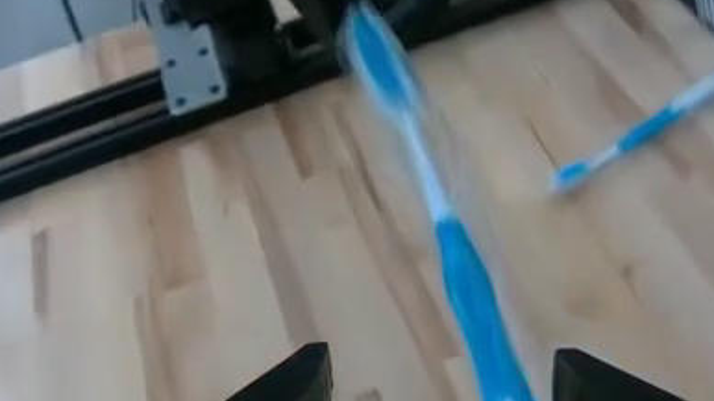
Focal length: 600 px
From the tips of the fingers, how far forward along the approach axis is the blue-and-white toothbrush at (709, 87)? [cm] ~37.3 cm
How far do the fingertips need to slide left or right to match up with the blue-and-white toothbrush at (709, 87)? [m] 0.231 m right
